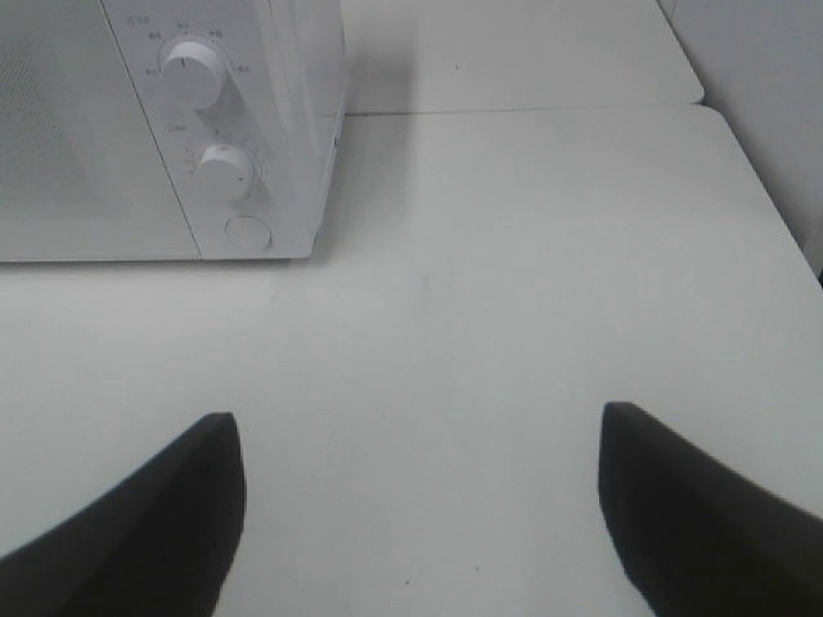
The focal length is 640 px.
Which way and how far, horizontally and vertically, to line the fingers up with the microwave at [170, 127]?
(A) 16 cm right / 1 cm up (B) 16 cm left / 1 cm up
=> (B) 16 cm left / 1 cm up
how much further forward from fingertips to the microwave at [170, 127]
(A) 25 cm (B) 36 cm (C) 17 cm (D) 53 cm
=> (B) 36 cm
